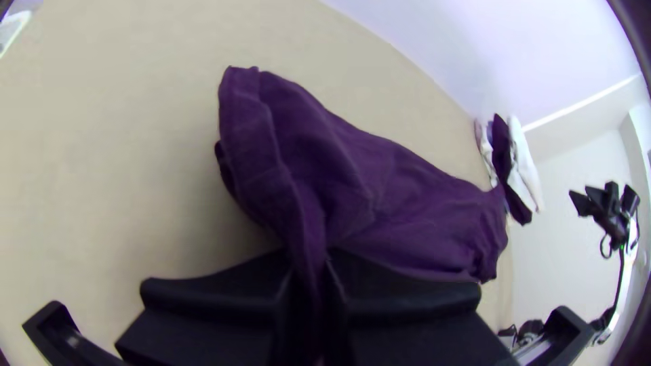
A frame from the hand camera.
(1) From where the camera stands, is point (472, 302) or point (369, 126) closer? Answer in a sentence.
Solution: That would be point (472, 302).
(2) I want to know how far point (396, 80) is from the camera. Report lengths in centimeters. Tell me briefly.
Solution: 31.7 cm from the camera.
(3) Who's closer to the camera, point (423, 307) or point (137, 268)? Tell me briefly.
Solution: Closer: point (423, 307)
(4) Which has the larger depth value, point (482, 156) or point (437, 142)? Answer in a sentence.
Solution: Point (482, 156) is further.
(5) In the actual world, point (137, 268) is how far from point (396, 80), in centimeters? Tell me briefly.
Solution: Somewhere around 38.1 cm.
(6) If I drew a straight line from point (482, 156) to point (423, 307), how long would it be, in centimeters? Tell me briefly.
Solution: Around 68.4 cm, point to point.
